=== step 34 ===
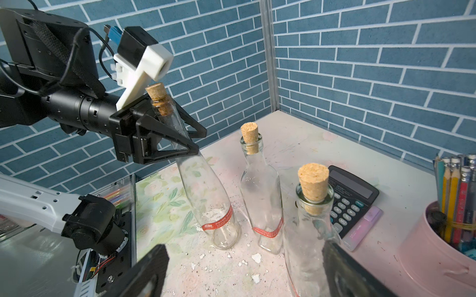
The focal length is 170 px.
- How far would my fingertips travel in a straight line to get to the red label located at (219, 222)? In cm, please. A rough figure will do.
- 24cm
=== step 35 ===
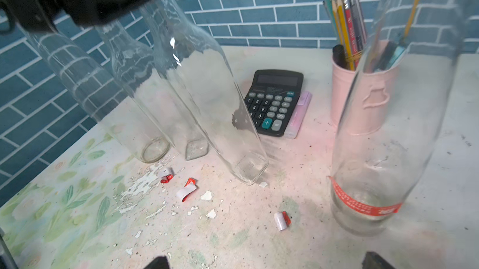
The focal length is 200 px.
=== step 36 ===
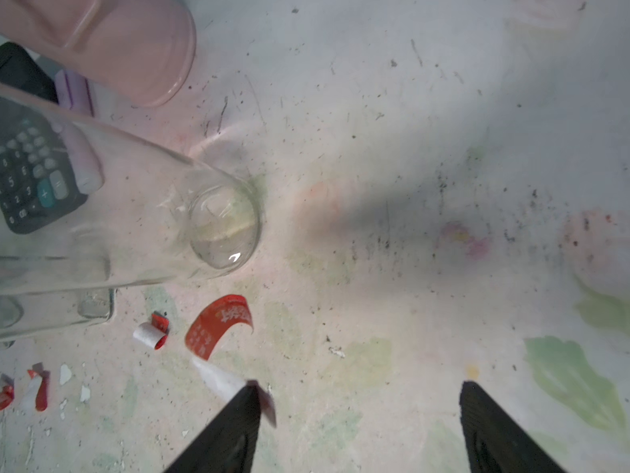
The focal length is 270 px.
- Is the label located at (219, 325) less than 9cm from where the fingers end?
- no
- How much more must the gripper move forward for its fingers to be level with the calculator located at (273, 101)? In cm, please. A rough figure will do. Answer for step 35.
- 36cm
